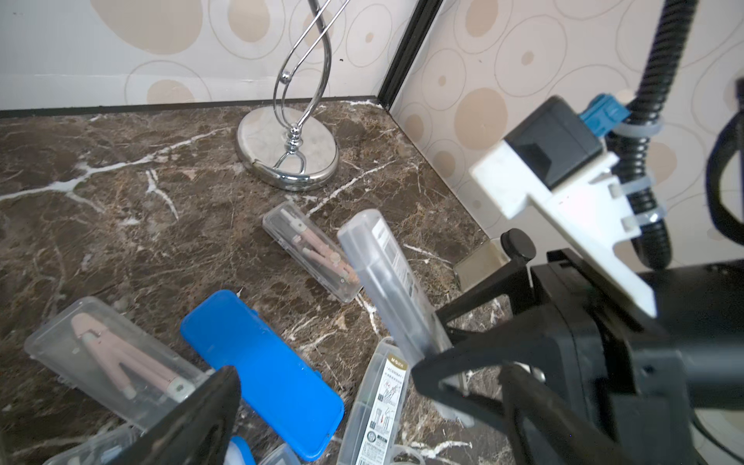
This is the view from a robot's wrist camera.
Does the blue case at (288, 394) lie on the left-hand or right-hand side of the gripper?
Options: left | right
left
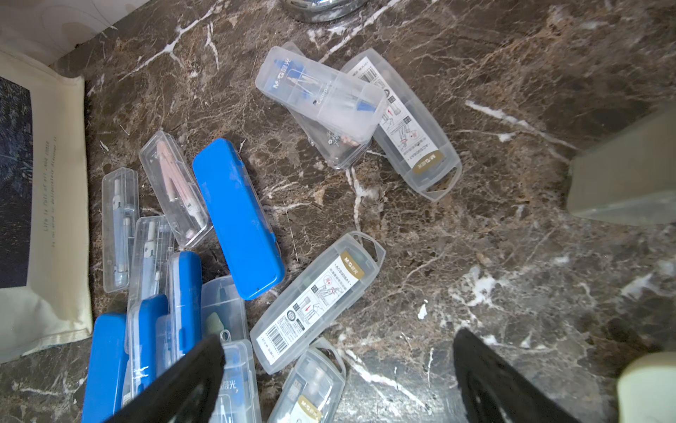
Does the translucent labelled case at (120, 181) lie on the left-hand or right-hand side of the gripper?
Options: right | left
left
